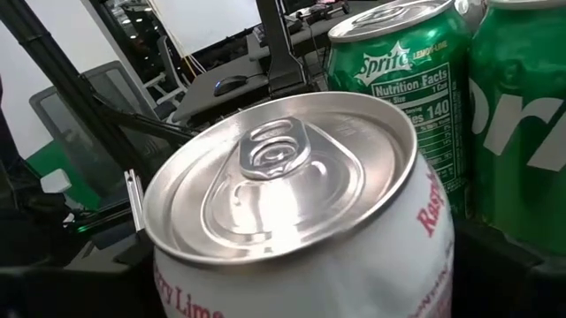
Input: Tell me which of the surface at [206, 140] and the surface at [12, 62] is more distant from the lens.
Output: The surface at [12, 62].
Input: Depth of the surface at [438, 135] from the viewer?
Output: 12.2 cm.
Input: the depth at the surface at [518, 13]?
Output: 8.2 cm.
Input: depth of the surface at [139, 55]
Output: 305.0 cm.
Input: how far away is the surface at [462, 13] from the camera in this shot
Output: 14.4 cm.
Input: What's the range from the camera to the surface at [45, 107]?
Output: 139.4 cm.
